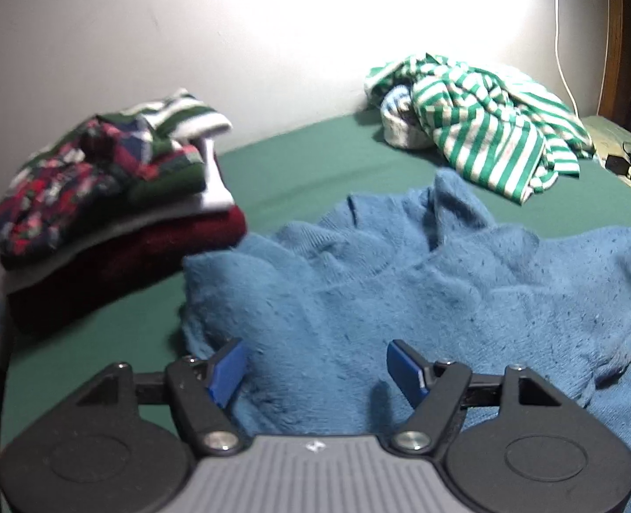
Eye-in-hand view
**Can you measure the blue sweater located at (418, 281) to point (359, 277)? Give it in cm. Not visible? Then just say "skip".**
approx. 4 cm

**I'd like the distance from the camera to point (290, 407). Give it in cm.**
approx. 16 cm

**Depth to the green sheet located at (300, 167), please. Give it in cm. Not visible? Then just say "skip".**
approx. 39 cm

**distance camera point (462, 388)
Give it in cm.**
approx. 8 cm

